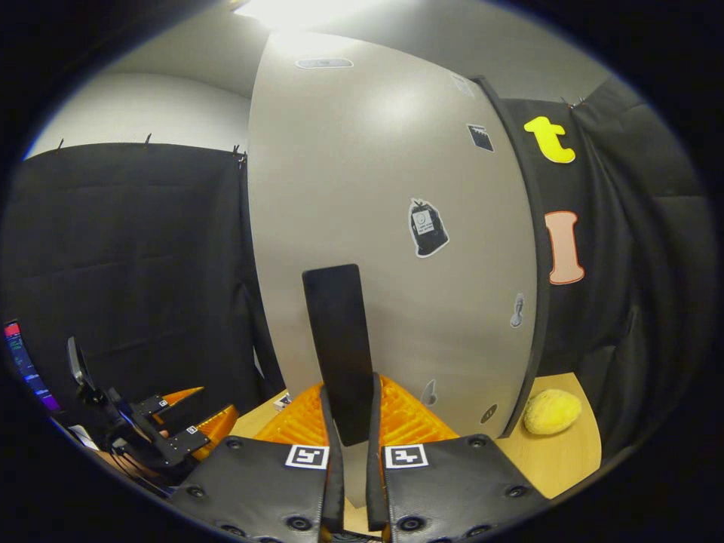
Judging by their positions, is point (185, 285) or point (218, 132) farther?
point (218, 132)

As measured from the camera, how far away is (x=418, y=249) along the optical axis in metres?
0.19

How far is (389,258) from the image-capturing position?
0.588 ft

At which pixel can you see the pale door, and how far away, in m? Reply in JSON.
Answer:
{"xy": [383, 226], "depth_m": 0.177}

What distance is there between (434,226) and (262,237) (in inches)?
5.39

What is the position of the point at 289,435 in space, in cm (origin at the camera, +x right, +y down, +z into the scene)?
(-3.2, 8.2, 8.1)

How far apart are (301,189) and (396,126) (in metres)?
0.12

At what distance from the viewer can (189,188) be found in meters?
0.81

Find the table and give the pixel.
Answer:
(549, 460)

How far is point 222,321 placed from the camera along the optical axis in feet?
3.02

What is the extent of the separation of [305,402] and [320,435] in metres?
0.03

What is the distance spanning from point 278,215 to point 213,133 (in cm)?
221.6

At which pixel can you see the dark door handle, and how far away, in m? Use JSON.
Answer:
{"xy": [338, 347], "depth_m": 0.132}

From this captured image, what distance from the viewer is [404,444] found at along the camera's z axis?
0.07 meters

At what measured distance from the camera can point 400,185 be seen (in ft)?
0.60

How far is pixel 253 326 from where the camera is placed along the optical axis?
1.04 metres

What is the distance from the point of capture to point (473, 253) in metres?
0.22

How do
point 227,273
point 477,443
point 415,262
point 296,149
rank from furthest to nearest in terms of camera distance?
point 227,273 → point 415,262 → point 296,149 → point 477,443

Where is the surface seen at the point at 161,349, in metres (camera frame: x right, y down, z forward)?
(-0.824, 0.359, 0.693)

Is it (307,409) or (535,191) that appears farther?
(535,191)
